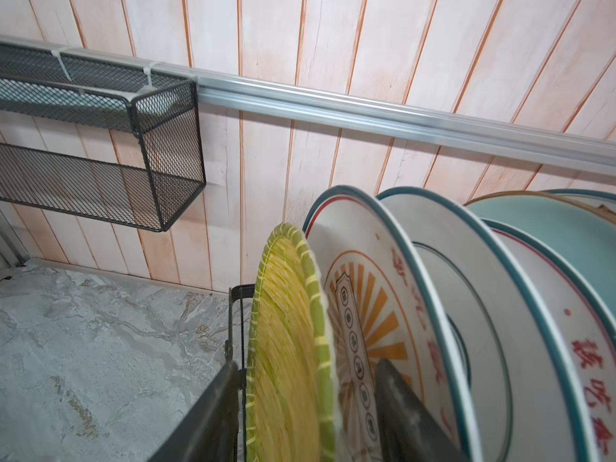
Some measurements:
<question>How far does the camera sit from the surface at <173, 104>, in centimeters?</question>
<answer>About 27.2 cm.</answer>
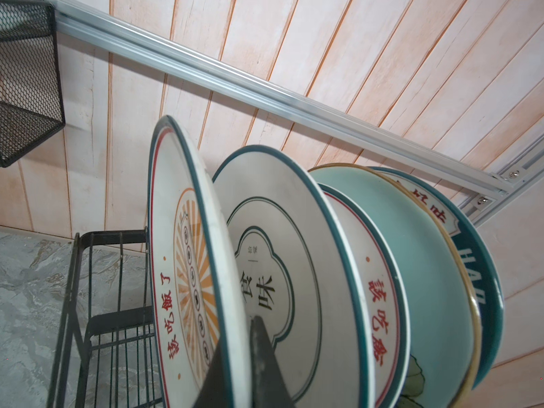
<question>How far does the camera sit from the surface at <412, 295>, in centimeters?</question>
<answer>About 16.5 cm.</answer>
